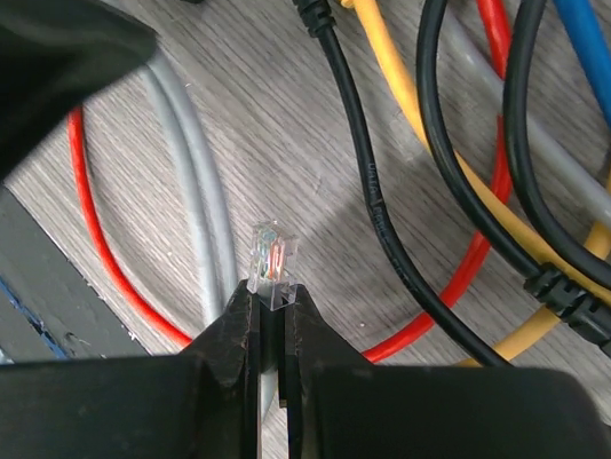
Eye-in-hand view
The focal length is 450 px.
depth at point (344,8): 14.5cm.
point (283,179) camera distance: 17.0cm.
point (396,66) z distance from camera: 12.7cm.
